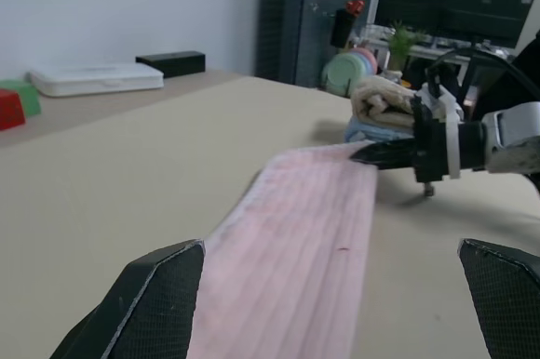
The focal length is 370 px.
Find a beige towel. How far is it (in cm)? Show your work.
Pixel: (379, 101)
Opposite edges: (380, 126), (386, 80)
Span in pixels = √((386 - 380)² + (126 - 80)²) = 46 px
Physical span ≈ 6.3 cm
Distance = focal length · physical span / span in pixels = 370 · 6.3 / 46 = 50.7 cm
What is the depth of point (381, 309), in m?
0.249
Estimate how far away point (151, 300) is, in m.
0.070
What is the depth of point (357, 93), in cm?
50.0
